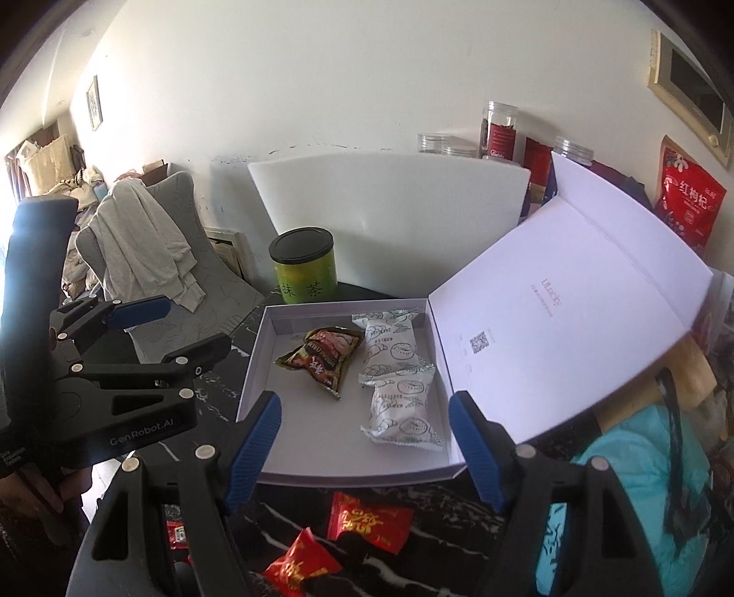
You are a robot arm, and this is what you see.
To shift a digital zoom from framing the white pastry packet at [397, 381] to framing the worktop at [220, 413], which horizontal direction must the view pan in the image, left or right?
[A] left
[B] right
-> A
Suppose the worktop at [220, 413] is to be moved into the white pastry packet at [397, 381]'s column of the photo. Is the needed shift toward the left?
[A] no
[B] yes
-> A
